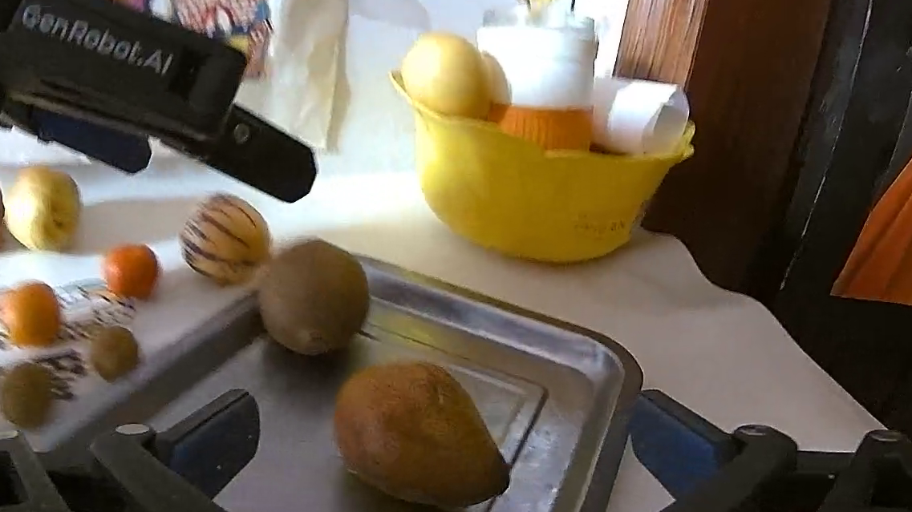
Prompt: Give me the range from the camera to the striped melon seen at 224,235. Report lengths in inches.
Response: The camera is 12.3 inches from the striped melon seen at 224,235.

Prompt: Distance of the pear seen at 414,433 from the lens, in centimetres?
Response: That's 20.2 centimetres.

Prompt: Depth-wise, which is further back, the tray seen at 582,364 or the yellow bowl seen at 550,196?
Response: I think the yellow bowl.

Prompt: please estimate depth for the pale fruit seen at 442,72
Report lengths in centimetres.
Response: About 34.8 centimetres from the camera.

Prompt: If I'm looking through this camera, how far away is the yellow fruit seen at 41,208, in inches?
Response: Roughly 11.8 inches.

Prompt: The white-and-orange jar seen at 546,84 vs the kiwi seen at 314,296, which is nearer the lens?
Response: The kiwi is closest.

